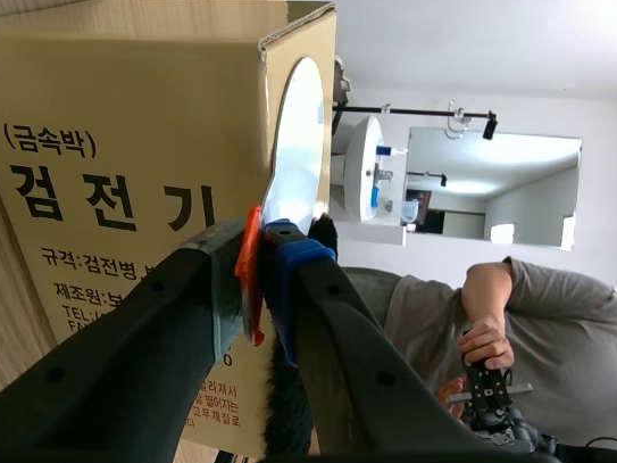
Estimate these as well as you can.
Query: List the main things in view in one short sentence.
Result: There is a cardboard box with Korean writing, a black gripper, a fuzzy black item, a wall mirror and a person in a grey shirt.
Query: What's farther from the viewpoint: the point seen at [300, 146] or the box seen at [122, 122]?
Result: point seen at [300, 146]
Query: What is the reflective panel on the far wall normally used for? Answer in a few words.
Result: Seeing your reflection
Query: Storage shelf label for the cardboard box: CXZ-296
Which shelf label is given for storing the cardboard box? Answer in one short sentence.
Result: The cardboard box goes on the shelf labelled CXZ-296.
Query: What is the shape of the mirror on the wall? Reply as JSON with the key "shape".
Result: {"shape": "rectangular"}
